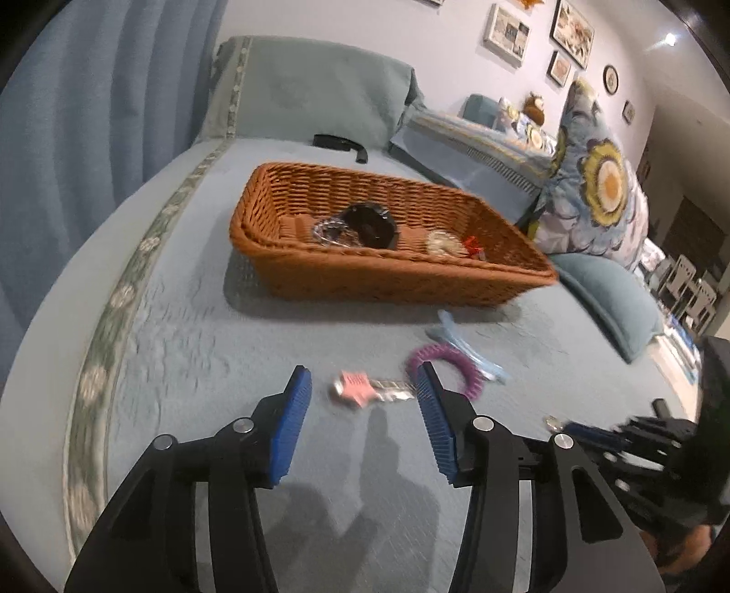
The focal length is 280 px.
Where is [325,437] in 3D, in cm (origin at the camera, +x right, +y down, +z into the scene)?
(-2.1, 7.2, 13.7)

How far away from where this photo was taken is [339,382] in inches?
6.31

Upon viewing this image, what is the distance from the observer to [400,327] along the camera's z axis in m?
0.216

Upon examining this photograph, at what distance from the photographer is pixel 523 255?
0.268m

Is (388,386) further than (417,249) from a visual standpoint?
No

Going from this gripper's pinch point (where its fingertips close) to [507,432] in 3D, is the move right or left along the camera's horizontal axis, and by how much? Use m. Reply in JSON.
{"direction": "right", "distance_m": 0.043}

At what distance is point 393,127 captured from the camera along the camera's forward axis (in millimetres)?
979

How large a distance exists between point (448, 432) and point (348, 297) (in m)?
0.154

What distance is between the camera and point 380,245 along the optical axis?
23.0cm

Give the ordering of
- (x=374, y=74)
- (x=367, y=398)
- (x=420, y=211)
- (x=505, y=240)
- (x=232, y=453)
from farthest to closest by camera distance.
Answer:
(x=374, y=74) → (x=420, y=211) → (x=505, y=240) → (x=367, y=398) → (x=232, y=453)

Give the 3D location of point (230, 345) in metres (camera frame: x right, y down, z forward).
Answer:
(-0.087, 0.029, 0.166)

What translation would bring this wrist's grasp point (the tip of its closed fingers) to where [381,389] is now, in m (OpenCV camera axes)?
(0.011, 0.019, 0.037)

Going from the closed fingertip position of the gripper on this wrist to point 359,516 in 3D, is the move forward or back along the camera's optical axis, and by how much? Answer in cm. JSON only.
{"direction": "back", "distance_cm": 2.4}

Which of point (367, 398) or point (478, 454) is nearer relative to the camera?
point (478, 454)

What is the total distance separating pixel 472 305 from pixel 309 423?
0.190m

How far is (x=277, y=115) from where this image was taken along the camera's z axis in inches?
32.30

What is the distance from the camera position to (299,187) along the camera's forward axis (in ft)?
0.968

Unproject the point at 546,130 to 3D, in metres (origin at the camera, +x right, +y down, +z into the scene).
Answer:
(1.226, -1.154, 1.323)

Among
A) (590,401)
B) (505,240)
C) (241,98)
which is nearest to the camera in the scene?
(590,401)

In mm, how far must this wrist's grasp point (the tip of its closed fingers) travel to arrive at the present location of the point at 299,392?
38

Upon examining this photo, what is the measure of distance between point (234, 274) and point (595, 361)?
400 mm

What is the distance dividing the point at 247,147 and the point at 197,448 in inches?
32.21

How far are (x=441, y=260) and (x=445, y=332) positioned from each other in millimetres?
56

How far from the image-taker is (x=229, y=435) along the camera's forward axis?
0.224 feet

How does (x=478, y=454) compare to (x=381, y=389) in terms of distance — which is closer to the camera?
(x=478, y=454)

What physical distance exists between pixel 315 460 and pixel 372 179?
0.294 metres

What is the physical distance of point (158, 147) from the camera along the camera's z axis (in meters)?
0.492
